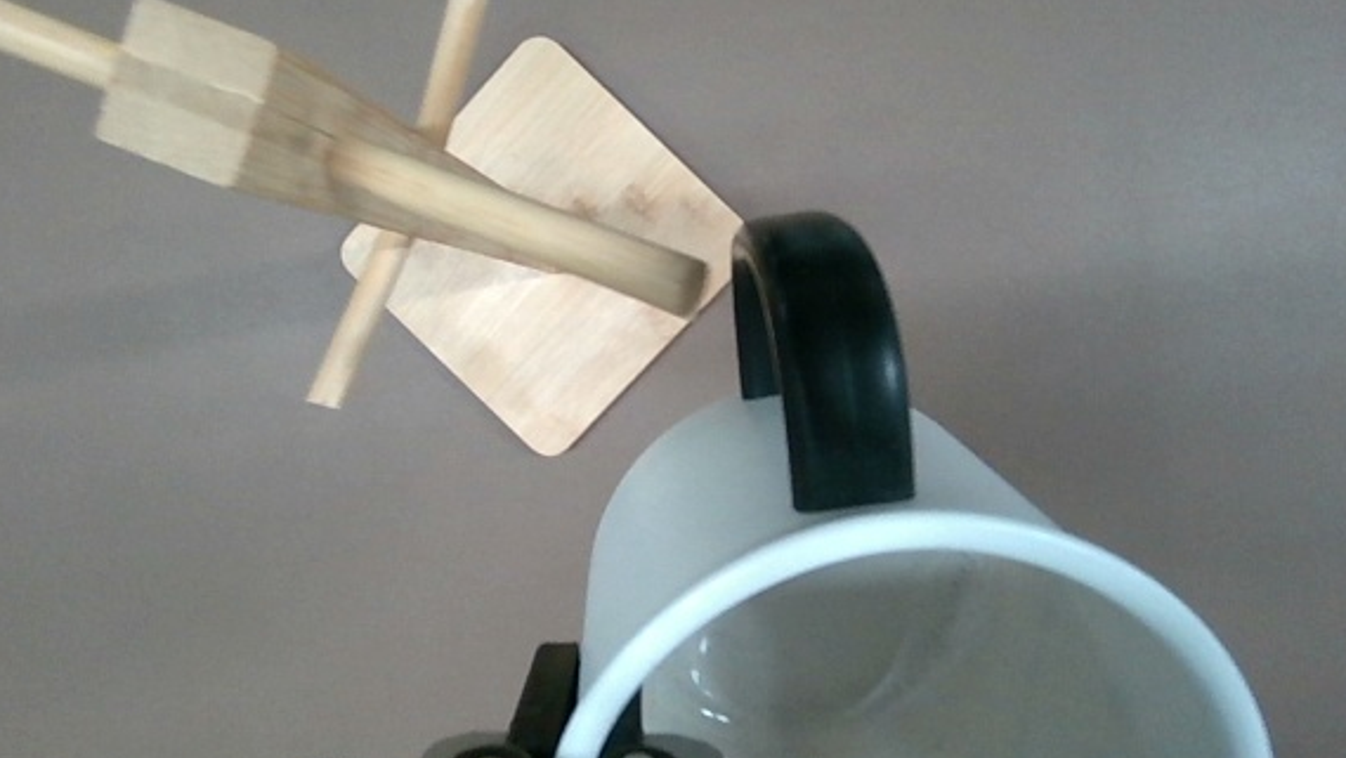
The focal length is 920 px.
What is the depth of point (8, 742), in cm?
51.9
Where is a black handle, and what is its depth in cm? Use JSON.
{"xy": [815, 327], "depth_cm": 11.1}
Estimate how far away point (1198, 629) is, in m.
0.11
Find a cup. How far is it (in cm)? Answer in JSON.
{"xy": [905, 634], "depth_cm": 19.3}
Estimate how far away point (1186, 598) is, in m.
0.47
